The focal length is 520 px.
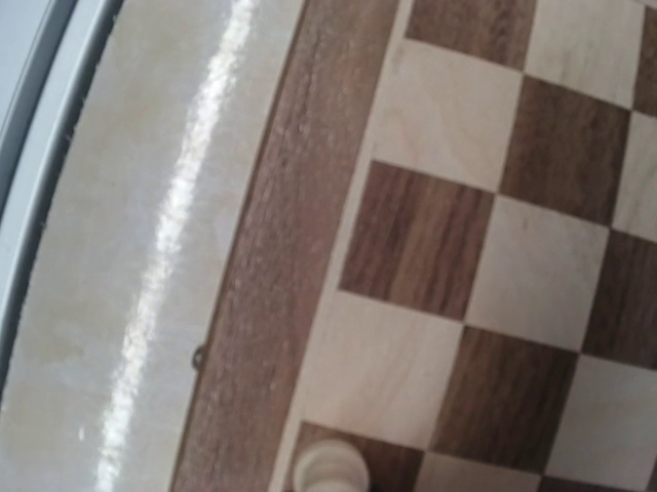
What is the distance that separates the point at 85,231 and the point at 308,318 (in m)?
0.072

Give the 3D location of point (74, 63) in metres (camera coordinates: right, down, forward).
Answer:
(-0.075, -0.055, 0.144)

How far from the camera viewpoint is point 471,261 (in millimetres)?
116

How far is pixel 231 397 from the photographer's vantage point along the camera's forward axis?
11.6 cm

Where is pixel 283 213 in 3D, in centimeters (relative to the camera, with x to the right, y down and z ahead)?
(-0.9, -0.7, 11.7)

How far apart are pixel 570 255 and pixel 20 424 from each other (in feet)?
0.523

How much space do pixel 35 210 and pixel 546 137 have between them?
0.461 ft

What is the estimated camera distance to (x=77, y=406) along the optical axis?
0.459 ft

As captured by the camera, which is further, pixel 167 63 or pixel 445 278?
pixel 167 63

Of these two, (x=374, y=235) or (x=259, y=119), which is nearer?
(x=374, y=235)

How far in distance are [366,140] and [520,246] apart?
43 millimetres

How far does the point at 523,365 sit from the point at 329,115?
0.073 meters

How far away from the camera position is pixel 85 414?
0.140 meters

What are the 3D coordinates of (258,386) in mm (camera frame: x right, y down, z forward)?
(-15, 32, 116)

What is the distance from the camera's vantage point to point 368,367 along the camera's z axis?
0.379 feet

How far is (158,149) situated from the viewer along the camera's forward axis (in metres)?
0.143

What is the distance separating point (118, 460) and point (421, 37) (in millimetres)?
140

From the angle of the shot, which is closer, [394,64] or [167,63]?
[394,64]

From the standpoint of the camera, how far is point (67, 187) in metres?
0.142

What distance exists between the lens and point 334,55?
11.8 centimetres

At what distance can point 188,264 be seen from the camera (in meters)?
0.141
